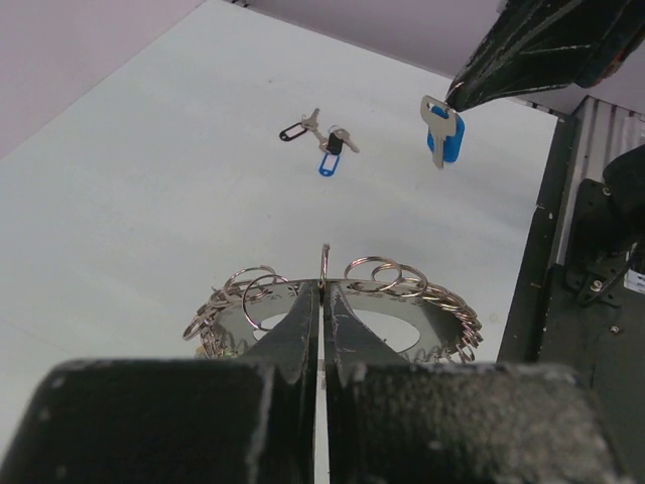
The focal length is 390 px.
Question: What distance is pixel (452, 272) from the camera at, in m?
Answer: Approximately 0.499 m.

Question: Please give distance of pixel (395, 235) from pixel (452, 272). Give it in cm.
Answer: I'd say 8.6 cm.

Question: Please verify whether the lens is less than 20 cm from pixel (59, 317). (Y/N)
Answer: N

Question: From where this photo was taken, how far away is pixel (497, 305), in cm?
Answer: Somewhere near 48.0 cm.

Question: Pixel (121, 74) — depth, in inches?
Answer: About 25.7 in.

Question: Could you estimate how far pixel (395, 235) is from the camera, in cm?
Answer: Estimated at 52.2 cm.

